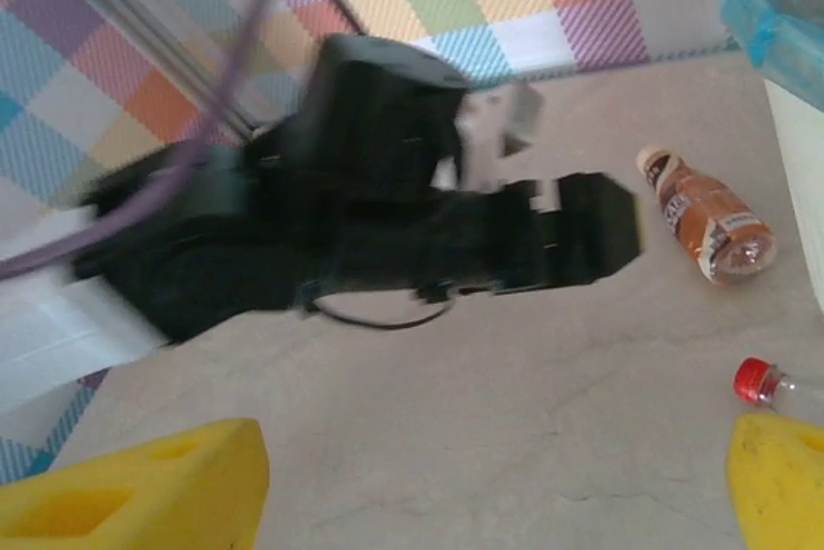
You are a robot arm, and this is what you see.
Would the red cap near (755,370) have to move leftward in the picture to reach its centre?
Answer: Yes
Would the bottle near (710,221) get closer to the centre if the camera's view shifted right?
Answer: Yes
